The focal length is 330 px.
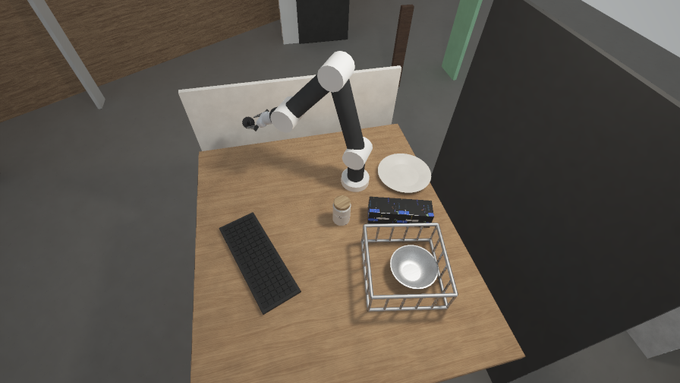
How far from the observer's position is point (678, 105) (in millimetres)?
734

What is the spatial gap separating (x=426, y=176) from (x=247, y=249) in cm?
74.7

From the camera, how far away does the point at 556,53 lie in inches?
39.59

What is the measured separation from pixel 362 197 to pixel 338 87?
45.8 centimetres

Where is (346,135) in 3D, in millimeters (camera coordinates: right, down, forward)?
(22, -190, 1121)

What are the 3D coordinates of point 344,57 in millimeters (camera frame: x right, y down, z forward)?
(15, -396, 972)

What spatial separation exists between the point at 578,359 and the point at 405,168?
1.480 meters

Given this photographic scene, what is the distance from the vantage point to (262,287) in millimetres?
1020

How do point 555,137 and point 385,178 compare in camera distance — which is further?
point 385,178

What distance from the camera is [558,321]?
1.180 metres

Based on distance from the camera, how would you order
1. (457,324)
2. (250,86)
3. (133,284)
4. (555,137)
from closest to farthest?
(457,324) < (555,137) < (250,86) < (133,284)

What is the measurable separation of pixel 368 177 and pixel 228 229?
0.559 m

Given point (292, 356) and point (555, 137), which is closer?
point (292, 356)

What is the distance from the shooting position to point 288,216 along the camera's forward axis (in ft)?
3.983

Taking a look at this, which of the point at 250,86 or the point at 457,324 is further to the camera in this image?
the point at 250,86

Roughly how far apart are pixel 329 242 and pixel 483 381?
48.93 inches

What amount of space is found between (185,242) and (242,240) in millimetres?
1263

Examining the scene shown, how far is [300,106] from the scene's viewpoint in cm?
105.4

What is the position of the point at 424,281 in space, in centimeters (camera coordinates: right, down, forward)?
(27.1, 28.8, 105.2)

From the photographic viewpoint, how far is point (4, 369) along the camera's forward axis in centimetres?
167.7

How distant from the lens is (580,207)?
40.01 inches

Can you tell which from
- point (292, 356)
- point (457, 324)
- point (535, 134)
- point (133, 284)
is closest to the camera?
point (292, 356)

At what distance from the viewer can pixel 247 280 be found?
3.405 feet
